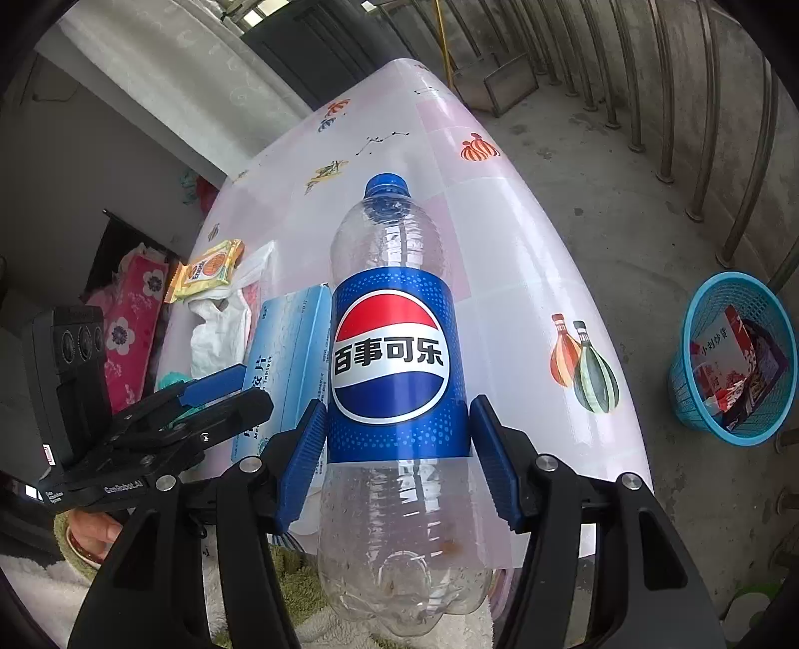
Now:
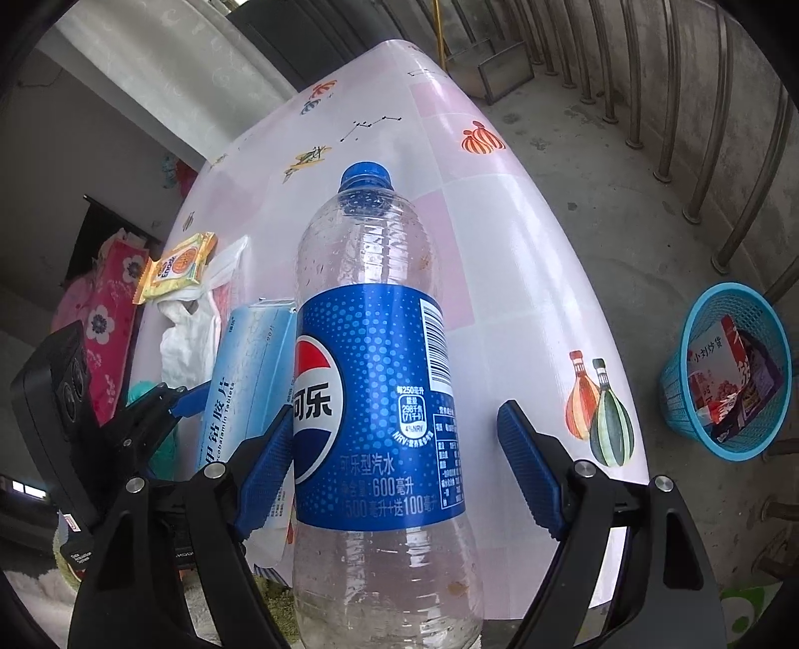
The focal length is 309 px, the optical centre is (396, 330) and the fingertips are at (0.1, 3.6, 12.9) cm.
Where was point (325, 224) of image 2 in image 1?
[353, 224]
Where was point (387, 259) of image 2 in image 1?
[405, 249]
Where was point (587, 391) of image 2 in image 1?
[569, 347]
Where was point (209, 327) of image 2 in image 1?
[240, 320]
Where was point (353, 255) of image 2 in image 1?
[377, 247]
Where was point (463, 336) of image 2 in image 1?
[463, 307]
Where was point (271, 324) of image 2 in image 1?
[304, 299]
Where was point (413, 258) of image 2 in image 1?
[427, 248]
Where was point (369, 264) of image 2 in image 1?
[391, 253]
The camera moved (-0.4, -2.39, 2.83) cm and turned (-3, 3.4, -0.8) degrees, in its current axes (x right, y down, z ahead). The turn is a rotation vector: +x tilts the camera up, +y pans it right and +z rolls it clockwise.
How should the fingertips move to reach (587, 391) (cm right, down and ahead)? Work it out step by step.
In image 1: (569, 347)
Lens distortion: too large to triangulate
Depth ≈ 11.4 cm
Right of the camera ≈ 8.3 cm
Down from the camera ≈ 2.6 cm
From the fingertips = (right, down, depth) − fingertips = (8.3, 2.6, 11.4) − (0.1, 3.6, 12.9) = (8.2, -1.0, -1.5) cm
Between the fingers? no
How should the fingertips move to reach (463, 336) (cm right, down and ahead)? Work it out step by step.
In image 1: (463, 307)
Lens distortion: small
Corrected for the turn = (463, 307) rotated by (3, -3.4, 0.8) degrees = (445, 292)
Shift in y = 292 − 336 = -44 px
Pixels from centre = 292 − 330 = -38 px
Depth = (focal length × move down − pixels from centre × move ahead) / shift = (309 × (-2.39) − (-38) × 2.83) / (-44) = (-738.51 − (-107.54)) / (-44) = -630.97 / (-44) = 14.3 cm
Right of the camera = (x − centre x) × depth / focal length = (463 − 396) × 14.3 / 309 = 3.1 cm
Down from the camera = (y − centre y) × depth / focal length = (336 − 330) × 14.3 / 309 = 0.3 cm
From the fingertips = (right, down, depth) − fingertips = (3.1, 0.3, 14.3) − (0.1, 3.6, 12.9) = (3.0, -3.3, 1.4) cm
Between the fingers? no
